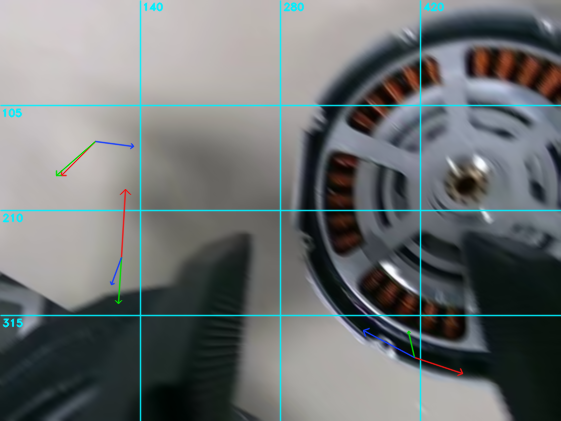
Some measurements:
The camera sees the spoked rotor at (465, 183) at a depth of 10.8 cm.
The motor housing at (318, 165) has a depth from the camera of 12.2 cm.
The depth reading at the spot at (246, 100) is 17.5 cm.
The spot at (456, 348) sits 11.4 cm from the camera.
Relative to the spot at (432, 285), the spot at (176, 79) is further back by 7.7 cm.
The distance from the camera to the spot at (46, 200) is 22.3 cm.
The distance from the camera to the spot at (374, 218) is 11.8 cm.
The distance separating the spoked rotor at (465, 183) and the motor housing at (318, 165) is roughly 3.7 cm.
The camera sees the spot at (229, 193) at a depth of 17.6 cm.
